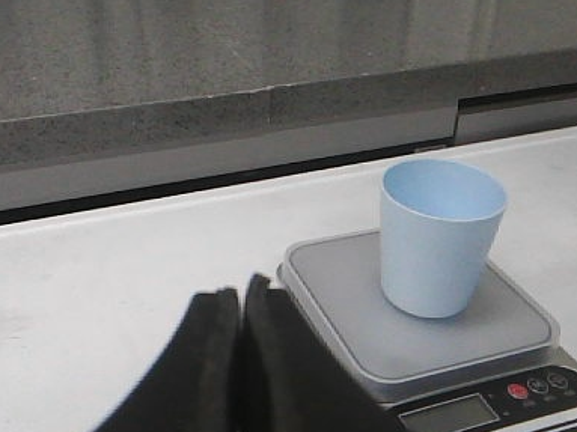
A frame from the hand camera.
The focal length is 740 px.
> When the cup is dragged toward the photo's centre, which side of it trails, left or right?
right
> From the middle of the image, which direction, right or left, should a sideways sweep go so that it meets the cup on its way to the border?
right
